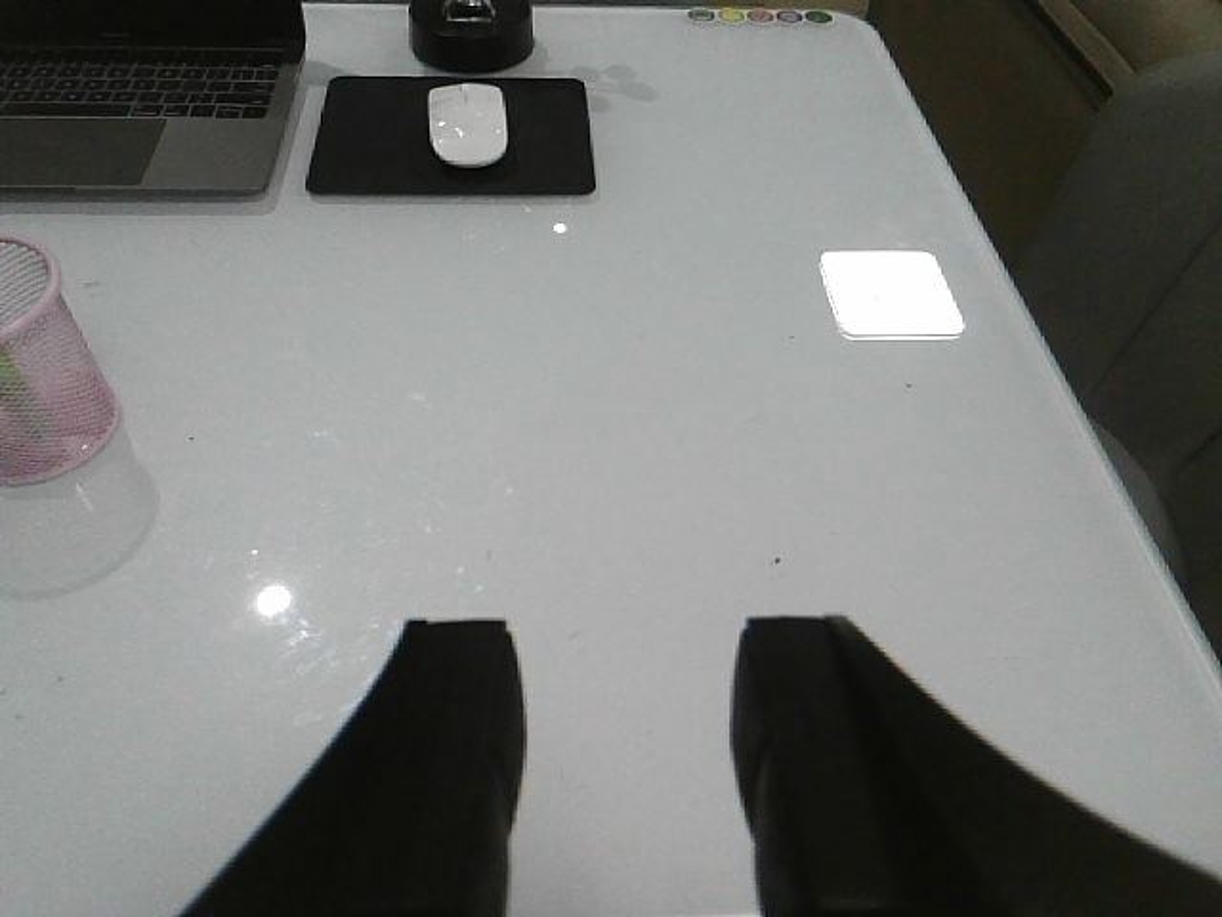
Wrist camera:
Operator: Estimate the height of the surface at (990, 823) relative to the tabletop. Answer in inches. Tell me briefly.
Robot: Its height is 13.1 in.
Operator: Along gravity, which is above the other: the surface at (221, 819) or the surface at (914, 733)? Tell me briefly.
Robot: It's the surface at (914, 733).
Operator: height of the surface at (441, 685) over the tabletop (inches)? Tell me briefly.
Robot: Its height is 12.4 in.
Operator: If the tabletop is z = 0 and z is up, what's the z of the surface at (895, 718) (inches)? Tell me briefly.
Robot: It's 12.8 in up.
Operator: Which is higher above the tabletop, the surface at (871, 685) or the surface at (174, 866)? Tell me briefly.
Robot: The surface at (871, 685) is higher.
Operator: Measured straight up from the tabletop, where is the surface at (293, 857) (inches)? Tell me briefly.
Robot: Its height is 13.0 in.
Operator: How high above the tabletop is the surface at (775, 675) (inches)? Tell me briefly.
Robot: Its height is 12.4 in.
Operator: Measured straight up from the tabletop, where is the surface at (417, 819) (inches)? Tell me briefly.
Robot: It's 12.9 in up.
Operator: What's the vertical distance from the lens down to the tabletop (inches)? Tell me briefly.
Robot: The camera is at 16.0 in.
